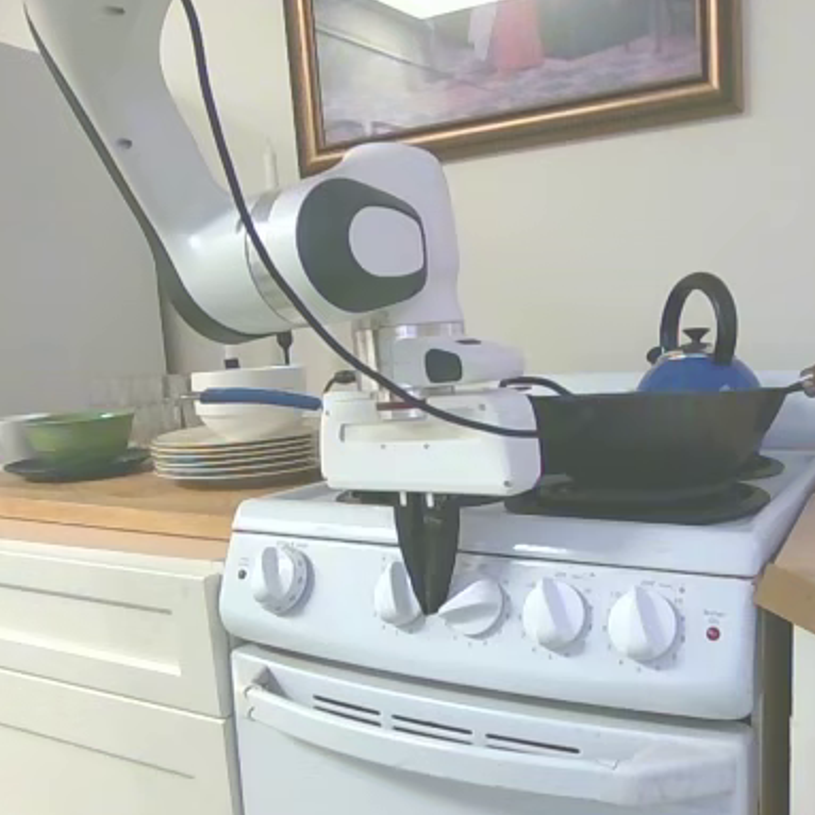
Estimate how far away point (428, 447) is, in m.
0.622
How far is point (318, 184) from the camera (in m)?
0.521
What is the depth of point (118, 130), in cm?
52.1
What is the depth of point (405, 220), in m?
0.554
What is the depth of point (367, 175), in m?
0.563
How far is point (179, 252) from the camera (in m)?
0.565
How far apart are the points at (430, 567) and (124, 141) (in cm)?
35.7
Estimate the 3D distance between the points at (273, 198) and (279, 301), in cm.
6.4
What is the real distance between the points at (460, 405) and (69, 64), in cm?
31.0
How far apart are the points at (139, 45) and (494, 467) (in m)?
0.339
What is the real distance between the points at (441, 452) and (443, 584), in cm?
11.0
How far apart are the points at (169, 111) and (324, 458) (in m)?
0.280
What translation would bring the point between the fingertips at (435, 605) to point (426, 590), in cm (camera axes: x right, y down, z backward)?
-0.6, -1.4, 1.2
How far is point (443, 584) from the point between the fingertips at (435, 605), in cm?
2.2
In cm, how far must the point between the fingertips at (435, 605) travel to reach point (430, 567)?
3.7
